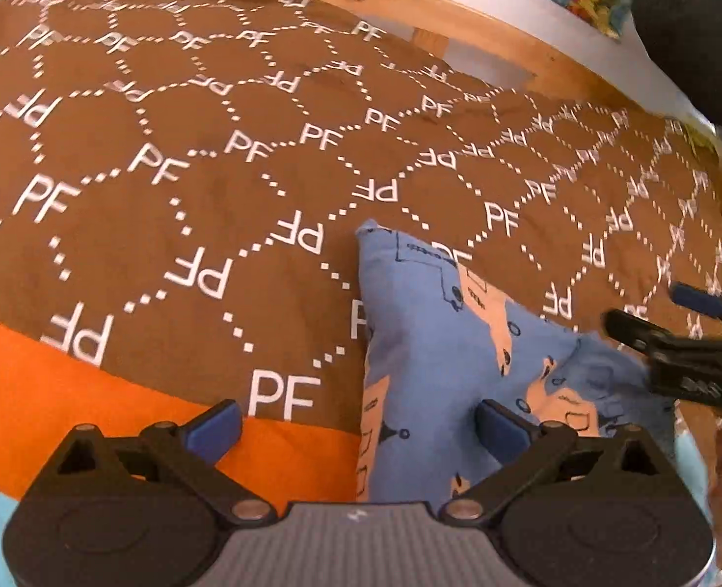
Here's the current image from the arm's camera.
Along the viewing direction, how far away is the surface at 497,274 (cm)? 24.2
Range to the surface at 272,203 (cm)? 22.0
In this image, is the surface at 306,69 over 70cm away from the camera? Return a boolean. False
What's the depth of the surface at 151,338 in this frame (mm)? 145
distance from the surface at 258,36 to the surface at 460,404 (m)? 0.369
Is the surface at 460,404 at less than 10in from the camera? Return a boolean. True
